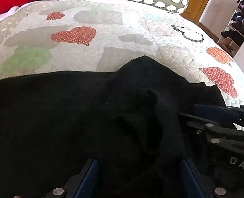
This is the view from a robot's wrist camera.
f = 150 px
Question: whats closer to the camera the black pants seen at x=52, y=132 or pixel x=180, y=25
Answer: The black pants seen at x=52, y=132.

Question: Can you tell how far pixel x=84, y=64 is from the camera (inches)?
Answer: 8.4 in.

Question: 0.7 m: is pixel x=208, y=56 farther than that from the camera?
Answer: No.

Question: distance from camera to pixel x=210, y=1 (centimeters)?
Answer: 221.1 cm.

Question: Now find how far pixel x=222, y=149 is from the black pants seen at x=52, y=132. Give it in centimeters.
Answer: 12.5 cm.

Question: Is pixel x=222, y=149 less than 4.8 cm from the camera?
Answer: No.

